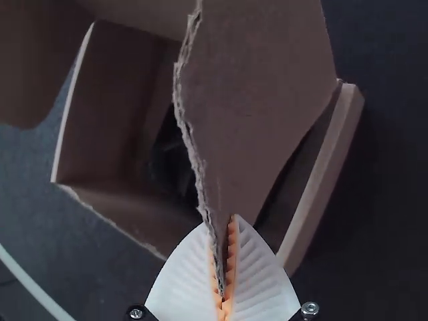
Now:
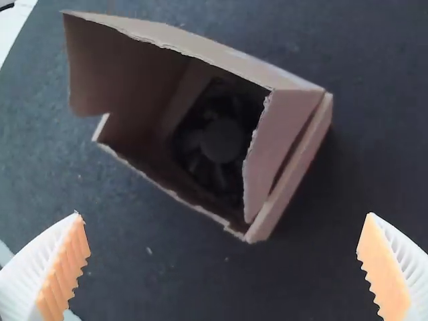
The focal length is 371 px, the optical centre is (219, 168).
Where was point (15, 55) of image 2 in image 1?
out of view
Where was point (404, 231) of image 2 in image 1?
out of view
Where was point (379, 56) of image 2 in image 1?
out of view
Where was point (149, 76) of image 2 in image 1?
[111, 75]
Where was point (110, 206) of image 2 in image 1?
[108, 229]
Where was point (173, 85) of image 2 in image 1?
[155, 73]
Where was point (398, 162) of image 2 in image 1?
out of view
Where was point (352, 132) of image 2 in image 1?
[402, 119]
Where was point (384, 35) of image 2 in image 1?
out of view
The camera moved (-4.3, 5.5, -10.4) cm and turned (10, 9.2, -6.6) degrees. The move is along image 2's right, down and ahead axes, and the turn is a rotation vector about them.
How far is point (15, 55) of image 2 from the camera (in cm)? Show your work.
Match in image 1: out of view, so can't triangulate
Depth ≈ 51.1 cm
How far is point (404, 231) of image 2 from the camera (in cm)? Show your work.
Match in image 1: out of view, so can't triangulate
Depth ≈ 31.3 cm
